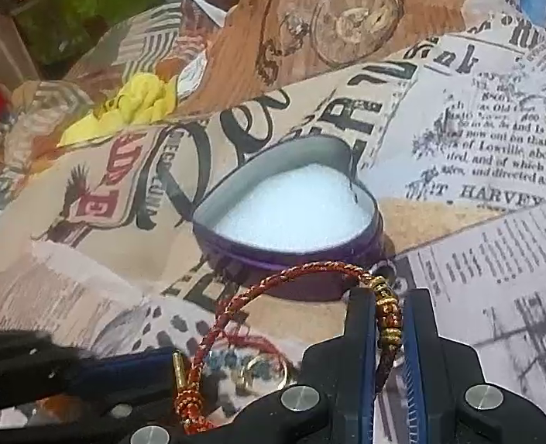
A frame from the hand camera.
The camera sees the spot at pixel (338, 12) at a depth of 58.1 centimeters.
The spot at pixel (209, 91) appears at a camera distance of 66.6 centimeters.
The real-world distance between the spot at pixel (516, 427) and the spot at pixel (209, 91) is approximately 65.2 centimeters.
